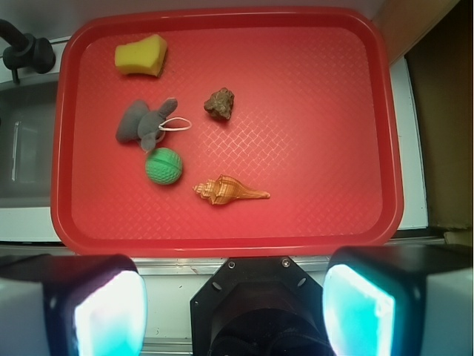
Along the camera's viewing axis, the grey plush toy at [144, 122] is 26 centimetres out.
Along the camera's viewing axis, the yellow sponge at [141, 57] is 28 centimetres out.
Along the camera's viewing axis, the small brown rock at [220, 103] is 27 centimetres out.
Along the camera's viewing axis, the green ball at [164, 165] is 26 centimetres out.
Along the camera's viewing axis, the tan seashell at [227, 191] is 26 centimetres out.
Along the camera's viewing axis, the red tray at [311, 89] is 30 centimetres out.
